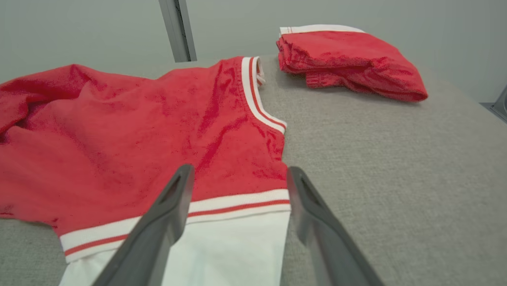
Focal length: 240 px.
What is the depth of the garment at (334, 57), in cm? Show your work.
Physical span ≈ 15.0 cm
Opposite edges: (279, 49), (416, 69)
Span in the image = sqrt((416 - 279)^2 + (69 - 49)^2) = 138 px
Distance from the camera = focal length * physical span / span in the image = 240 * 15.0 / 138 = 26.1 cm
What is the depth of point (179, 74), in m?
0.260
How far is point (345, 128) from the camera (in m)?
0.230
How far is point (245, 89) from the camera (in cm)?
24.8
